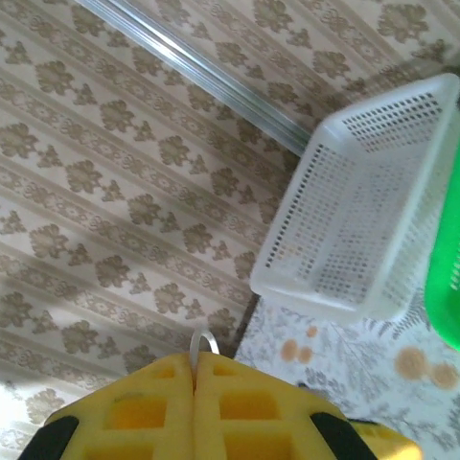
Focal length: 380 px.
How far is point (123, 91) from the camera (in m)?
0.76
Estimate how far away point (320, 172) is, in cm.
67.6
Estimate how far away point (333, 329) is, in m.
0.57
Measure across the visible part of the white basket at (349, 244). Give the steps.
Real size ~ 34.9 cm
Edge pixels: (320, 317), (420, 80)
Size in the image = sqrt((420 - 320)**2 + (317 - 80)**2) = 257 px
